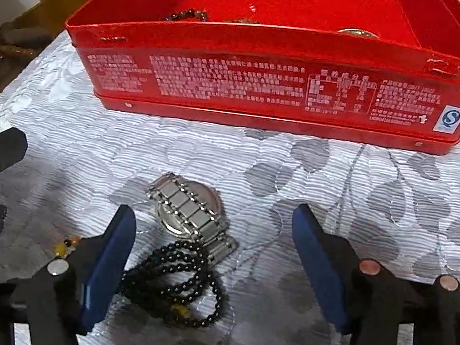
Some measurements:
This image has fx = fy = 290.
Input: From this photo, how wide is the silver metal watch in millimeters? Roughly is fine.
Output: 29 mm.
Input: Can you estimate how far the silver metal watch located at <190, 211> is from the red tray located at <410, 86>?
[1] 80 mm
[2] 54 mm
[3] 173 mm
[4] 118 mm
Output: [4]
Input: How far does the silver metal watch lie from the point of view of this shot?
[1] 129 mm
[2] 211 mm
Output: [1]
